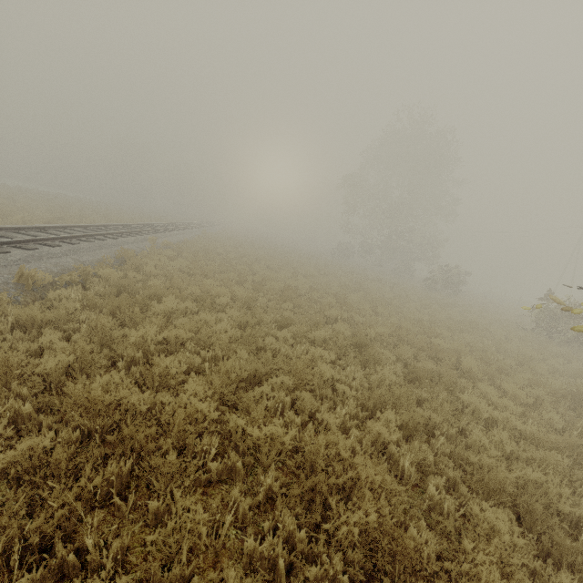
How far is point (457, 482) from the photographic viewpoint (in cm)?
433

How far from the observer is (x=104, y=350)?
545 centimetres

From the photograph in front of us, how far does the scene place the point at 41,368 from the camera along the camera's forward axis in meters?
4.26

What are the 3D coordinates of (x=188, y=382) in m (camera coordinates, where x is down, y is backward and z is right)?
(1.53, -4.92, -1.74)

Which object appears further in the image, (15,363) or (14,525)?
(15,363)

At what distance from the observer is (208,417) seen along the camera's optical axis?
401cm

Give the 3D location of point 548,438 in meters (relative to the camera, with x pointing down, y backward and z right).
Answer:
(2.75, -5.46, 4.82)

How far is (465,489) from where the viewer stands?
4.13 m

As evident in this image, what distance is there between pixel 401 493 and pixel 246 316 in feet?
17.0

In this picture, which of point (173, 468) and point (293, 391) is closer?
point (173, 468)

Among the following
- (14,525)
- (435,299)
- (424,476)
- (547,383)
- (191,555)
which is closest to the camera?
(14,525)

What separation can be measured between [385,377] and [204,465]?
440 cm

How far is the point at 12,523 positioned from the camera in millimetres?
2504

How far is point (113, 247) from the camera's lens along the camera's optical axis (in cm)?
1302

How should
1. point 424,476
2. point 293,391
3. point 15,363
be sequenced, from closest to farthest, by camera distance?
point 15,363, point 424,476, point 293,391

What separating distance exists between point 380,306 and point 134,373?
36.4 ft

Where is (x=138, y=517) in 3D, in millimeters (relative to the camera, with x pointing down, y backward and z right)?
(2283, -2939, -1539)

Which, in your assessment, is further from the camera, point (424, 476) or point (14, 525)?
point (424, 476)

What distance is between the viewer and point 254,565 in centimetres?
276

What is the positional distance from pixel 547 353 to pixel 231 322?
13082 mm
